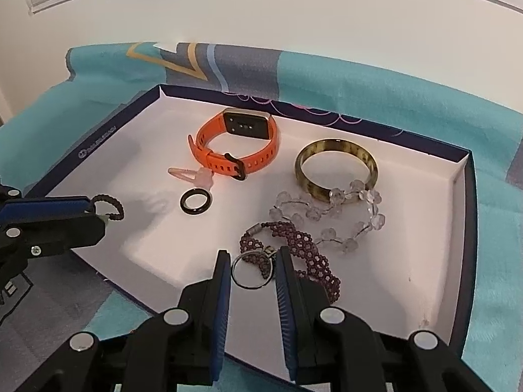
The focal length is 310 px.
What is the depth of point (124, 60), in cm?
40.6
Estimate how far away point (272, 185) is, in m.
0.22
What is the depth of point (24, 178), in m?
0.27
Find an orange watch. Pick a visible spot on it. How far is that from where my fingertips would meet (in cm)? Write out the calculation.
Where the fingertips would meet: pixel (253, 267), depth ≈ 12.9 cm
Orange watch: pixel (233, 120), depth ≈ 25.7 cm
Ahead = object depth − fingertip depth = 25.7 − 12.9 = 12.8 cm
Right of the fingertips ≈ -1.6 cm
Down from the fingertips ≈ -9.0 cm
Total distance = √(ahead² + right² + down²) = √(12.8² + (-1.6)² + (-9.0)²) = 15.7 cm
